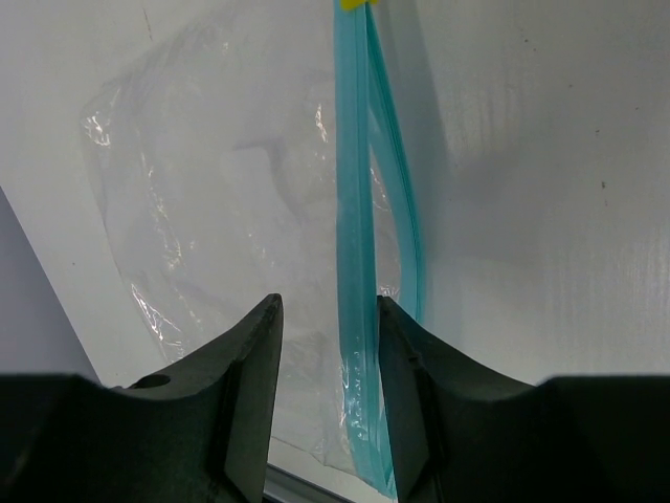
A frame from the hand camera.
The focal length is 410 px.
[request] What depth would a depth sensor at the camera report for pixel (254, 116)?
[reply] Approximately 18.7 cm
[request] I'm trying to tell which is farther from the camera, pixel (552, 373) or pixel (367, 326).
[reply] Pixel (552, 373)
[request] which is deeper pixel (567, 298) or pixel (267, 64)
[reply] Pixel (267, 64)
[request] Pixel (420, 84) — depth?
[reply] Approximately 14.0 cm
